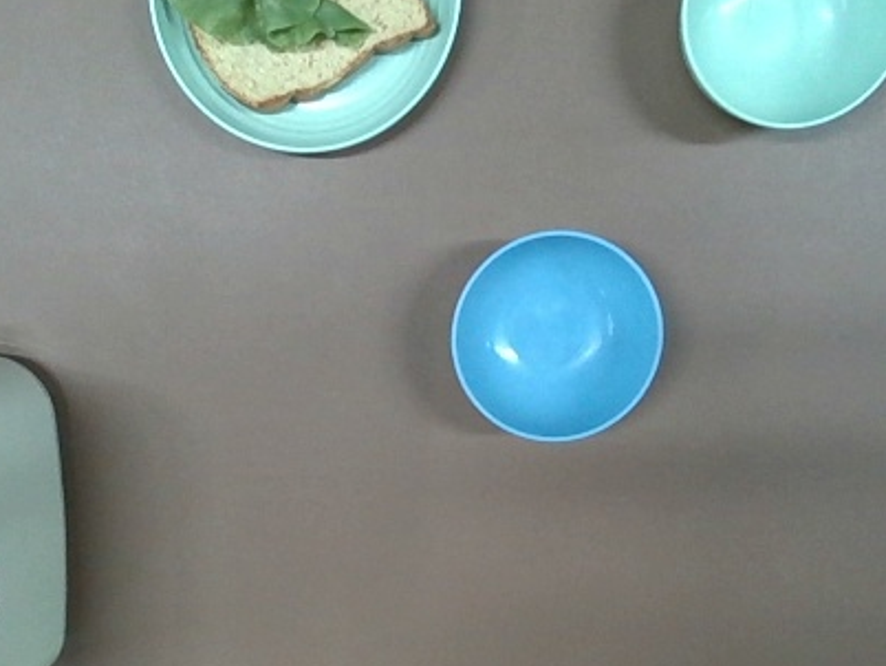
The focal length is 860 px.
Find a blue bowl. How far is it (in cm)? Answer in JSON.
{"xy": [558, 318], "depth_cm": 59.4}
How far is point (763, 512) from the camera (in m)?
0.620
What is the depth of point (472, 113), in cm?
57.3
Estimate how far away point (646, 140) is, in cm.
57.2
